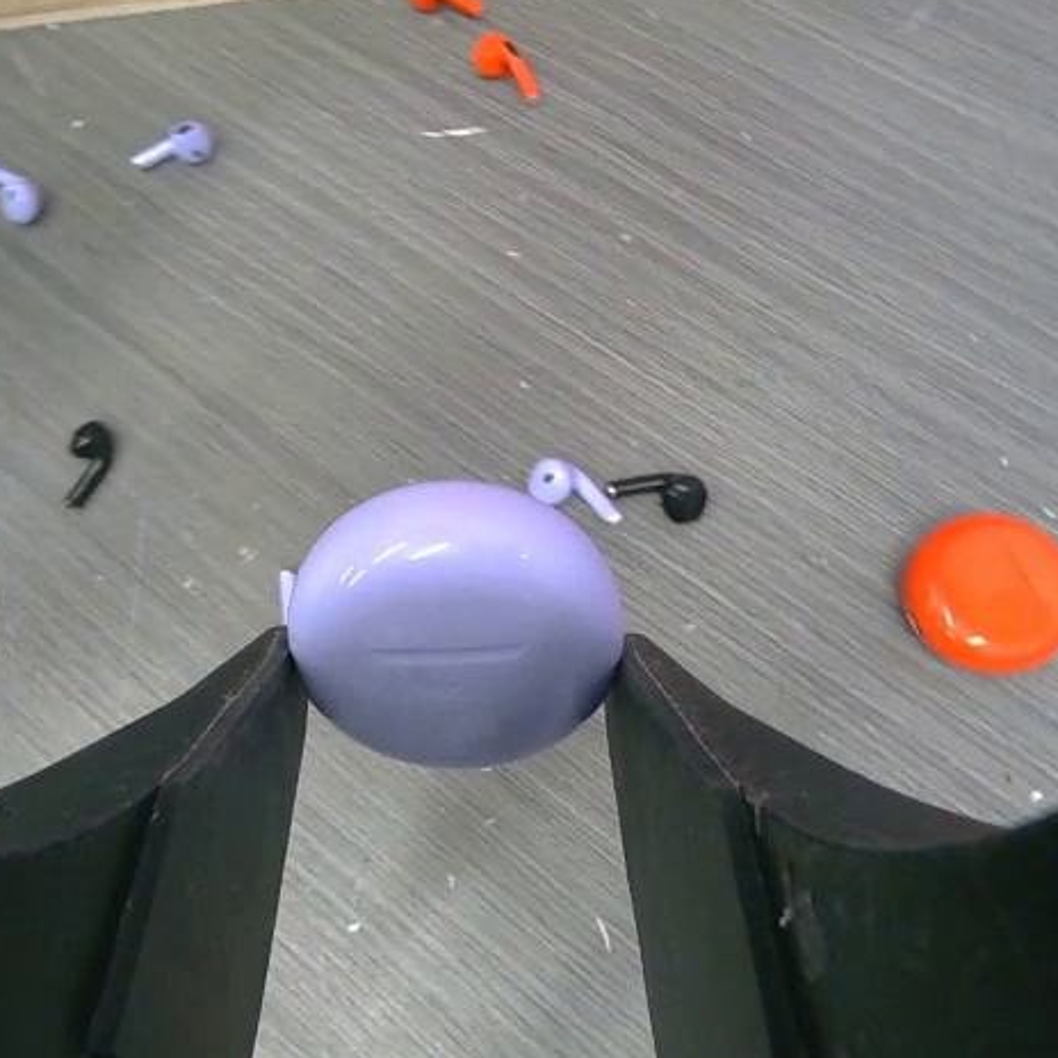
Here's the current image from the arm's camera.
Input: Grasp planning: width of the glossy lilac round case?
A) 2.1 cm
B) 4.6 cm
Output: B
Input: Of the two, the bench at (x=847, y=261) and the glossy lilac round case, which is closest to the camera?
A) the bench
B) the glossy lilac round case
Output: B
